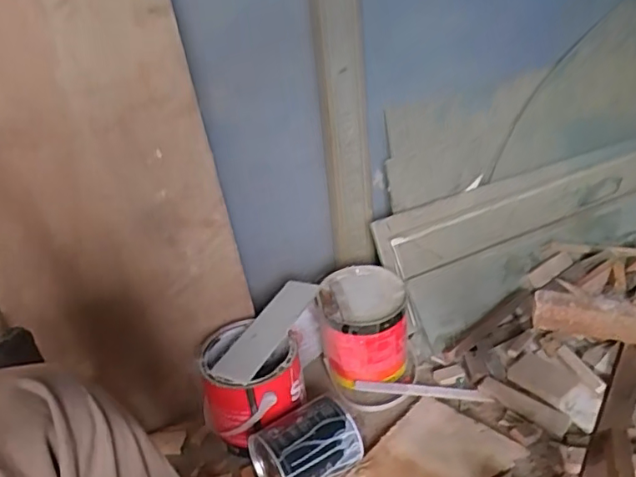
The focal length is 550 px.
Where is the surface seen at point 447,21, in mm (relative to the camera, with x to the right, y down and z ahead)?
(245, -410, 1032)

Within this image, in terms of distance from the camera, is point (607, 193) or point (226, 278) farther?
point (607, 193)

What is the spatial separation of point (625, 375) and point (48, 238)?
0.73m

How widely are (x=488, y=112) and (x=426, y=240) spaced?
1.030ft

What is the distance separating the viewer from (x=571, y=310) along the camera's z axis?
53.3cm

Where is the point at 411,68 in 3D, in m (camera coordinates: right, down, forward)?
(0.176, -0.319, 1.028)

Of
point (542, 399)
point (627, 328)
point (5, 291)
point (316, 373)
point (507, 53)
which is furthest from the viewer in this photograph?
point (507, 53)

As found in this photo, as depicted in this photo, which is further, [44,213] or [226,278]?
[226,278]

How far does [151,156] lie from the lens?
820 millimetres

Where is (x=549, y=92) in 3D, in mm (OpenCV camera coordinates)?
(471, -296, 1114)

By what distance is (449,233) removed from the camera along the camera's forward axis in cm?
103.5

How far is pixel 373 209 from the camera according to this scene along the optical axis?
1058mm

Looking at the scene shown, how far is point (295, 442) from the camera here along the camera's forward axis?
730 millimetres

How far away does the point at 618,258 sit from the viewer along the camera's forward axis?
110.5 cm

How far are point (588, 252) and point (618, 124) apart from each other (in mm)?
277

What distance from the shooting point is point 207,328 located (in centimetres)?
90.3

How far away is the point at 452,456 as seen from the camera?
798mm

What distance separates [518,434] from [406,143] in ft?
1.78

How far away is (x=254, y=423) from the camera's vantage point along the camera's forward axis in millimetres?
784

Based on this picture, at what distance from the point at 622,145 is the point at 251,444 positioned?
0.98 meters

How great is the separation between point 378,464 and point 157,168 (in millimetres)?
536

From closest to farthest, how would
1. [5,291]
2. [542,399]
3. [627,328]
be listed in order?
[627,328], [5,291], [542,399]
